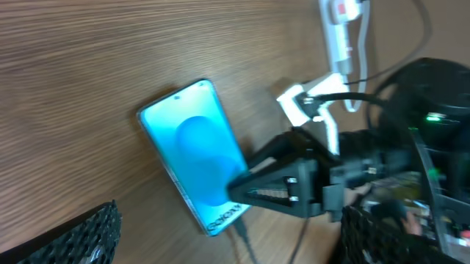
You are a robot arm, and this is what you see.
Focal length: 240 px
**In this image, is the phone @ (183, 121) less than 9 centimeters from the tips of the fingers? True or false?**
false

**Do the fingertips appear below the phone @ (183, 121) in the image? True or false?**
true

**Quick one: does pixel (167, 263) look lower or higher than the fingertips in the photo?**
lower

